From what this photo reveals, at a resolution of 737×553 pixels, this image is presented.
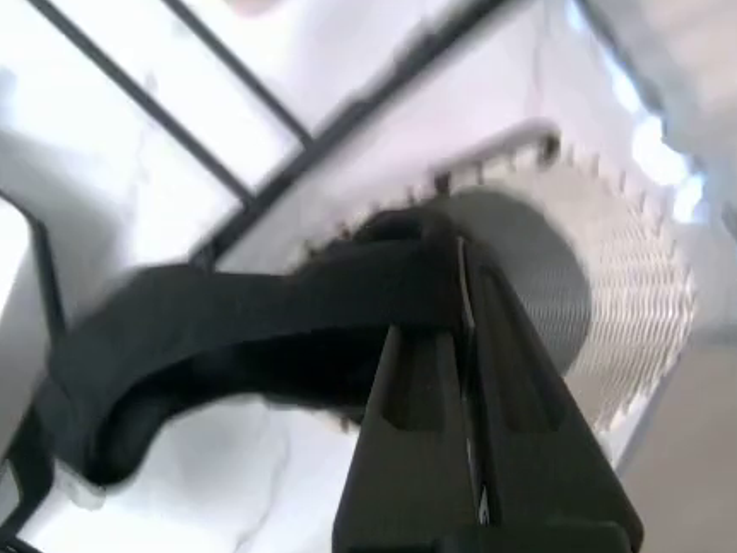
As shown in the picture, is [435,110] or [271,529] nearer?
[271,529]

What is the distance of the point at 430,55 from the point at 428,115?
58.5 centimetres

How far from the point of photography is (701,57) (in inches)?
42.30

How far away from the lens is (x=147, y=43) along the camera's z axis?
855mm

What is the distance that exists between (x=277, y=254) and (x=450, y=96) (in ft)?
1.473

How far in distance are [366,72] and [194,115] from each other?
31.0cm

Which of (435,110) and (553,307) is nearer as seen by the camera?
(553,307)

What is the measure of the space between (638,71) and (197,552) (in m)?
1.266

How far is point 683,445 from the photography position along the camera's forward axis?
3.594ft

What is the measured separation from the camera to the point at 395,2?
1010 millimetres

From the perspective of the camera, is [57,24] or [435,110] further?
[435,110]

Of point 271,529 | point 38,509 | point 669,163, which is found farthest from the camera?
point 669,163

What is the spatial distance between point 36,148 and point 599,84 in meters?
1.071

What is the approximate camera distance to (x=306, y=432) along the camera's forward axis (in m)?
0.917

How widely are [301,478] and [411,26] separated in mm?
822

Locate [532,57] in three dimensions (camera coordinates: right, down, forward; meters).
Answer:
(0.340, -0.453, 1.120)

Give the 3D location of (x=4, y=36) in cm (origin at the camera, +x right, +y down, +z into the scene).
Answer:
(-50.1, -33.1, 78.7)

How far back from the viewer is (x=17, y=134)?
79.0 centimetres

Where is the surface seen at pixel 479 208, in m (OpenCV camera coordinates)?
(0.158, -0.097, 0.772)

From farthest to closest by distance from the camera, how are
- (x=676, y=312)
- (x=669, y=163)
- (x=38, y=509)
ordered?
(x=669, y=163) → (x=38, y=509) → (x=676, y=312)

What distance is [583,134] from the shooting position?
1.164 m

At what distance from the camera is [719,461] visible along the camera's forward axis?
3.359 ft

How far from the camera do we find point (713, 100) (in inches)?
43.82
